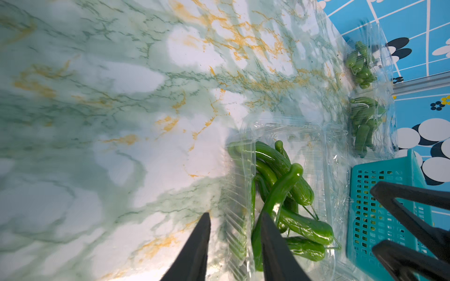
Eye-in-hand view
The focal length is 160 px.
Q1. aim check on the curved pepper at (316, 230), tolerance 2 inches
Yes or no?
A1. No.

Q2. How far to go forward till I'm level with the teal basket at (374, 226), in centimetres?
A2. 13.6 centimetres.

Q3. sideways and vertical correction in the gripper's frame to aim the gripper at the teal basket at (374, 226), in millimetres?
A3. Right 281 millimetres, down 212 millimetres.

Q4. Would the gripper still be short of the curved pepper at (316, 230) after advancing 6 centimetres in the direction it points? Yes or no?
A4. No.

